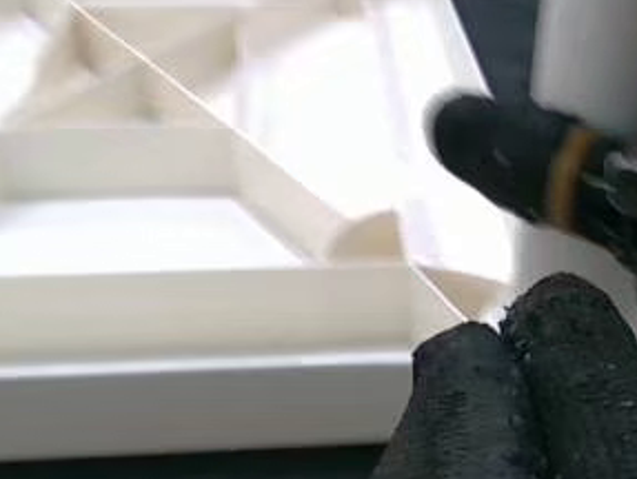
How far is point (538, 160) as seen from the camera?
22.4cm

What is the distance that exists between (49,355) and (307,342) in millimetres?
71

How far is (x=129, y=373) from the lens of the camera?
0.789ft

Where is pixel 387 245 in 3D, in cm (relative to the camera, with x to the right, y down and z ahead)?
(2.2, 0.2, 28.5)

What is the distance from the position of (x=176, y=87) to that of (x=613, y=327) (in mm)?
349

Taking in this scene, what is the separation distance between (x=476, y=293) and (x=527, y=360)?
6.93 inches

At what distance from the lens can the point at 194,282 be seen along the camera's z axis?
250 mm

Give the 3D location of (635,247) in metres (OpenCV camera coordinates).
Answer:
(0.073, 0.002, 0.201)

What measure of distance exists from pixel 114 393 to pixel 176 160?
0.129m

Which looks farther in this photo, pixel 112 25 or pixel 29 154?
pixel 112 25

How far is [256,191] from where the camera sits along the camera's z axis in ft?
1.120

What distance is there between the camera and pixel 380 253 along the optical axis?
286mm

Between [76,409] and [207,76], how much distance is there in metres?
0.259

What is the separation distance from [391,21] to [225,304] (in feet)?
1.129

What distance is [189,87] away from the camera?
1.529 ft

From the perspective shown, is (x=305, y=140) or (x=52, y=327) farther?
(x=305, y=140)

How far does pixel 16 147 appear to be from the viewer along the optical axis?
35.1cm

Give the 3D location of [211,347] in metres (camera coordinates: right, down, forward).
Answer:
(-0.029, 0.030, 0.260)

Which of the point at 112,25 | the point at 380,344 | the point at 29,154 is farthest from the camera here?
the point at 112,25

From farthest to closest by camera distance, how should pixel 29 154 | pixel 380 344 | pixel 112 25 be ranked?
pixel 112 25 > pixel 29 154 > pixel 380 344

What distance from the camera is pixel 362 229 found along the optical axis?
284 millimetres

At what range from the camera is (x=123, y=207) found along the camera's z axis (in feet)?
1.157
